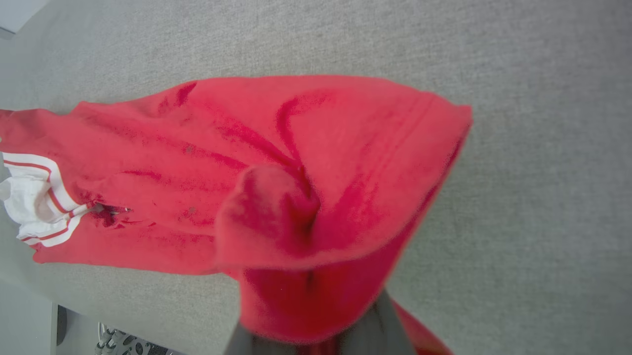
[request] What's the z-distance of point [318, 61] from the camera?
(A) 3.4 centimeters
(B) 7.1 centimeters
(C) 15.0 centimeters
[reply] (C)
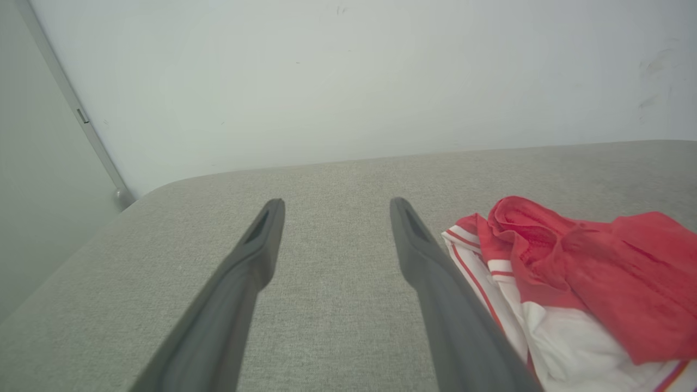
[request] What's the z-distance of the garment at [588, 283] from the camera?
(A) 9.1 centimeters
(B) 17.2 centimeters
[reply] (B)
